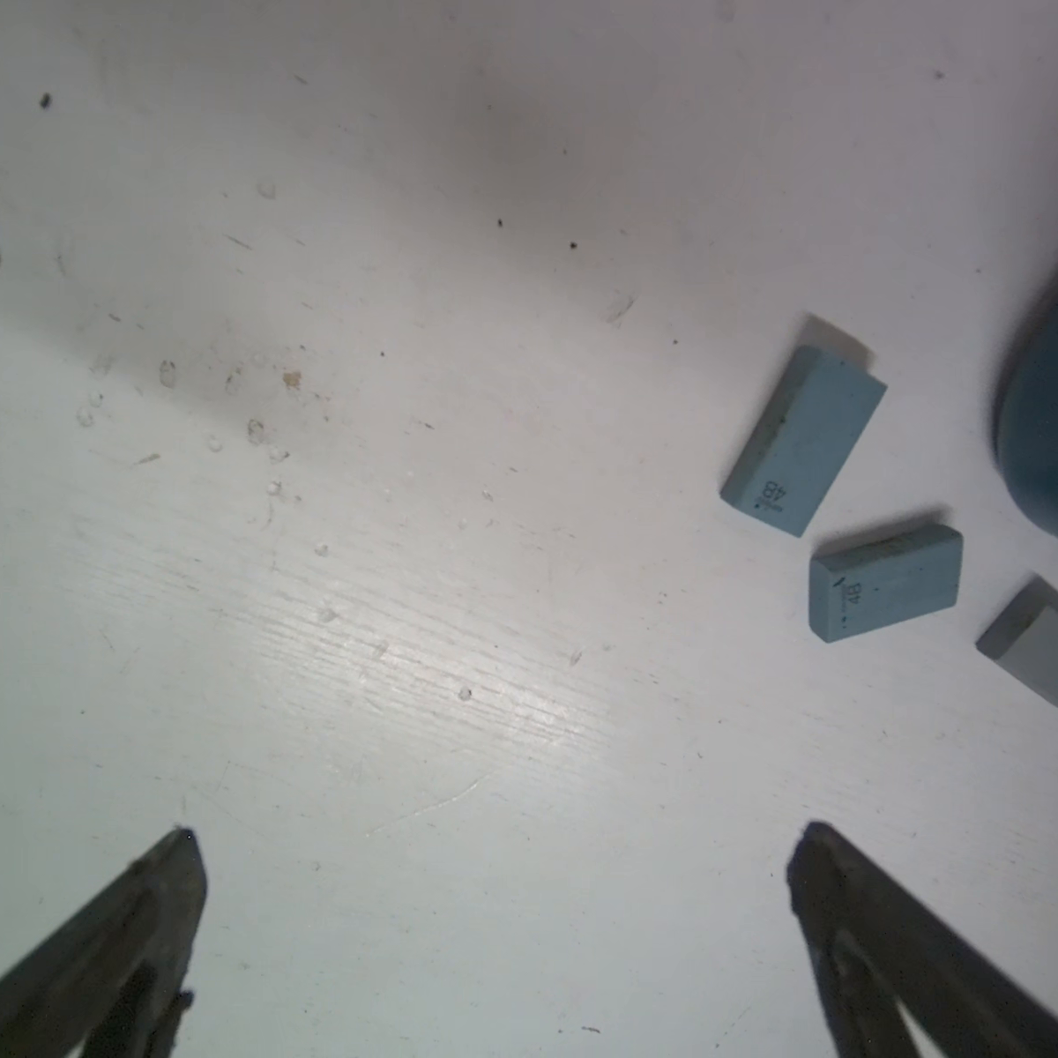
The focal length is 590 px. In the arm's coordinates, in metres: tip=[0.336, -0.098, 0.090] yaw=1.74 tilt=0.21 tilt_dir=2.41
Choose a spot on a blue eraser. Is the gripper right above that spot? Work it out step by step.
Blue eraser: pixel (825, 398)
Where the gripper would land: (455, 611)
Error right in the picture ≈ 0.098 m
Error up in the picture ≈ 0.055 m
Picture right, in the arm's axes = (cos(yaw), sin(yaw)) = (cos(1.74), sin(1.74)) = (-0.168, 0.986)
Picture up, in the arm's axes = (-sin(yaw), cos(yaw)) = (-0.986, -0.168)
Move = error right · picture right + error up · picture up = 0.098 · (-0.168, 0.986) + 0.055 · (-0.986, -0.168) = (-0.071, 0.087) m
Target = tip + move = (0.336, -0.098) + (-0.071, 0.087) = (0.265, -0.011) m
Length of the move = √((-0.071)² + 0.087²) = 0.112 m
Lined up (within 0.02 m)? 0.112 ≥ 0.02, so no
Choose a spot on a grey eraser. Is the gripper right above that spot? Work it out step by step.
Grey eraser: pixel (1037, 644)
Where the gripper would land: (455, 611)
Error right in the picture ≈ 0.196 m
Error up in the picture ≈ -0.025 m
Picture right, in the arm's axes = (cos(yaw), sin(yaw)) = (cos(1.74), sin(1.74)) = (-0.168, 0.986)
Picture up, in the arm's axes = (-sin(yaw), cos(yaw)) = (-0.986, -0.168)
Move = error right · picture right + error up · picture up = 0.196 · (-0.168, 0.986) + (-0.025) · (-0.986, -0.168) = (-0.008, 0.197) m
Target = tip + move = (0.336, -0.098) + (-0.008, 0.197) = (0.328, 0.099) m
Length of the move = √((-0.008)² + 0.197²) = 0.197 m
Lined up (within 0.02 m)? 0.197 ≥ 0.02, so no
